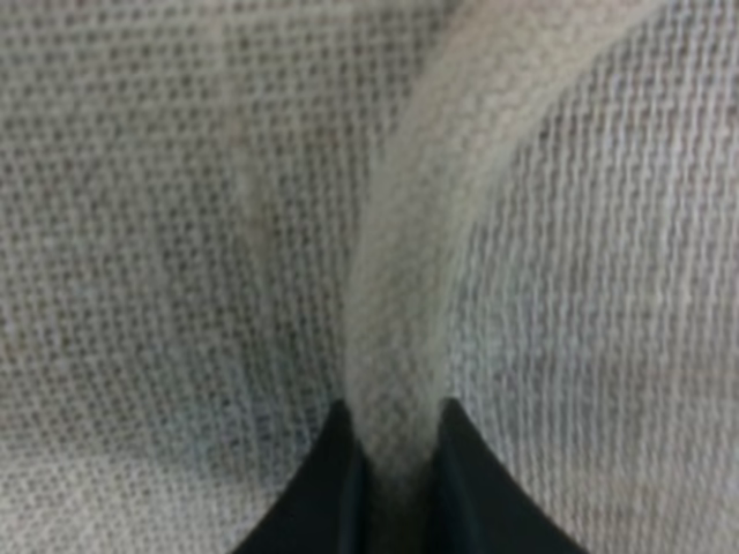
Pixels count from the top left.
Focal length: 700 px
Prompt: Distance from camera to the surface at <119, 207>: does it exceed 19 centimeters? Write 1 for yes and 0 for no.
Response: 0

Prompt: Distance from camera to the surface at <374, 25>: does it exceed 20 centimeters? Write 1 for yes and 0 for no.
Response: 0

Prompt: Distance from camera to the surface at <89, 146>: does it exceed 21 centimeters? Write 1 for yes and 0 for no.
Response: 0

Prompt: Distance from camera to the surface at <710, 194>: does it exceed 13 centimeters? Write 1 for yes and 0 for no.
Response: 0

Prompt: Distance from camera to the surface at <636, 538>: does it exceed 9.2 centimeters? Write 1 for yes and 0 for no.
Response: 1

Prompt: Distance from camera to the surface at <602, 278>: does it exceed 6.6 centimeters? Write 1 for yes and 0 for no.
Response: 1

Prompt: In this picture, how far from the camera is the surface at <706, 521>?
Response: 12.3 centimeters

